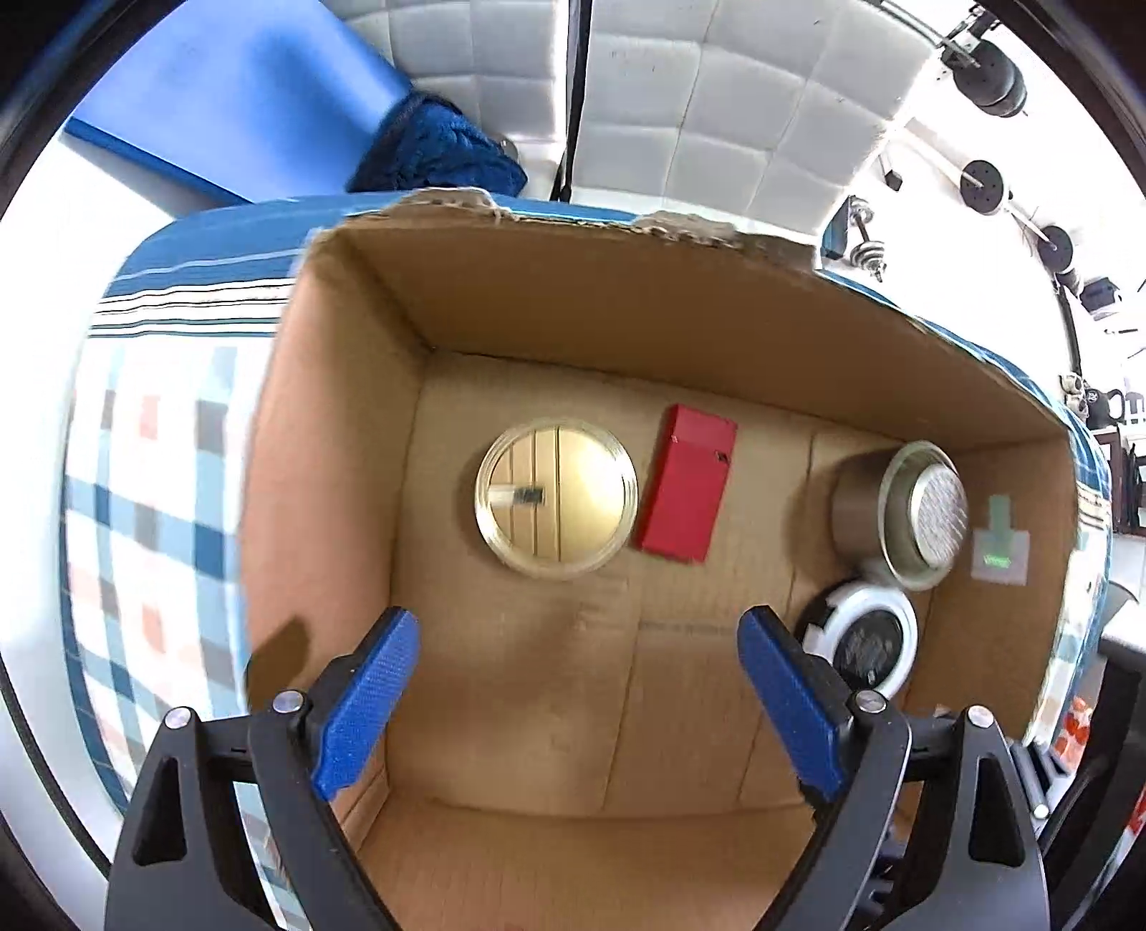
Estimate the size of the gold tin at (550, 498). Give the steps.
Physical span ≈ 6.4 cm
Edges: (475, 496), (637, 502)
Span in pixels = √((637 − 475)² + (502 − 496)²) = 162 px
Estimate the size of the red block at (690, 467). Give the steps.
Physical span ≈ 6.8 cm
Edges: (668, 556), (704, 413)
Span in pixels = √((704 − 668)² + (556 − 413)²) = 147 px
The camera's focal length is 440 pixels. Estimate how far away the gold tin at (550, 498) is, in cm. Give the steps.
Depth = focal length × physical span / span in pixels = 440 × 6.4 / 162 = 17.4 cm
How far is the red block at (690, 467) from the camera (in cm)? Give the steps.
Depth = focal length × physical span / span in pixels = 440 × 6.8 / 147 = 20.4 cm
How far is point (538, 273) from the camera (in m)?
0.118
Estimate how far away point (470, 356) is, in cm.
19.7
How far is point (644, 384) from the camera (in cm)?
20.3
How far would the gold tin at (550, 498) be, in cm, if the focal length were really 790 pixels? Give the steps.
Depth = focal length × physical span / span in pixels = 790 × 6.4 / 162 = 31.2 cm
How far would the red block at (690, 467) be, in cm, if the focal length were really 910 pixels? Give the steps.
Depth = focal length × physical span / span in pixels = 910 × 6.8 / 147 = 42.1 cm
